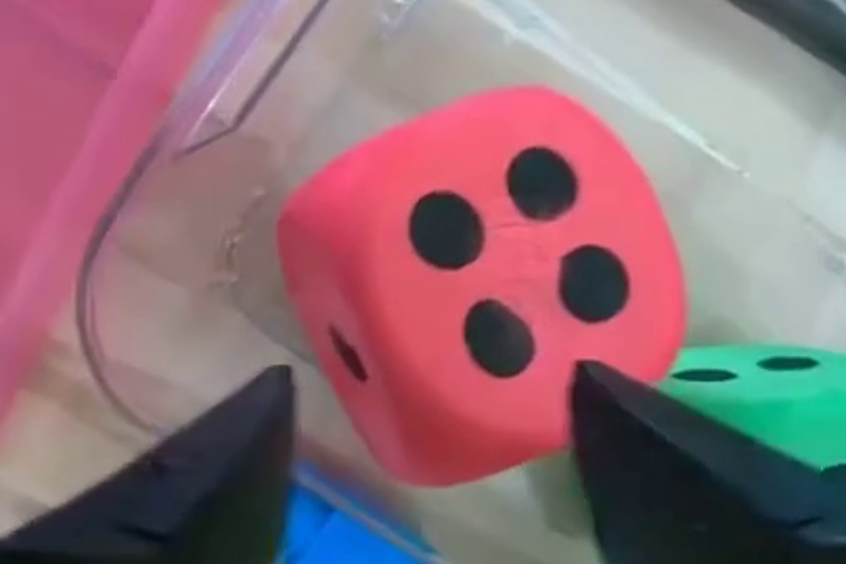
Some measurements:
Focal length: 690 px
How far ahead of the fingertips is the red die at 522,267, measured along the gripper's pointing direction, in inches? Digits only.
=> 1.5
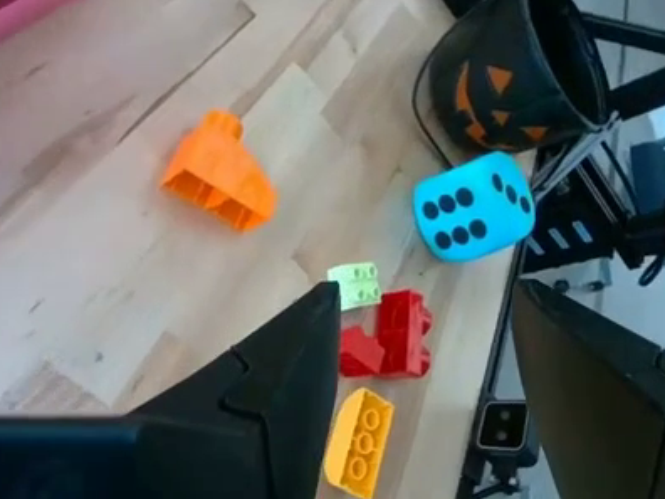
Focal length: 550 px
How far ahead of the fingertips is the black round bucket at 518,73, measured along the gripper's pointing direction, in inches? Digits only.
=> 15.9
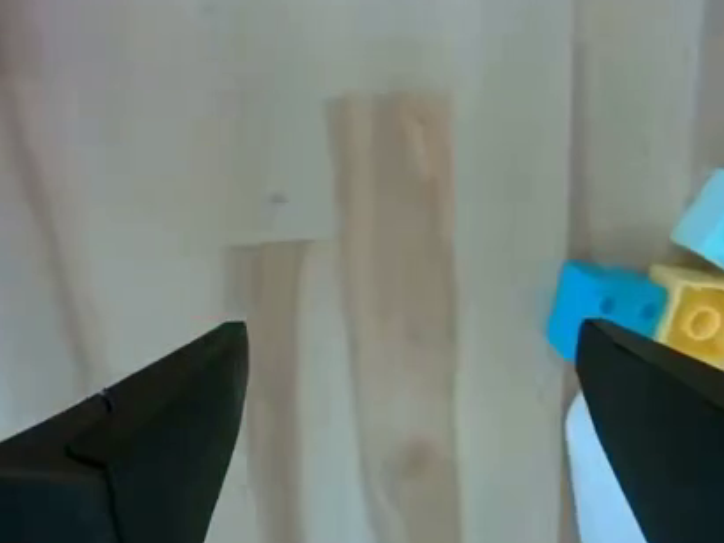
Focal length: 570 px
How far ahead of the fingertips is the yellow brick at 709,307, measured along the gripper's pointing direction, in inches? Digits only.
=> 3.5
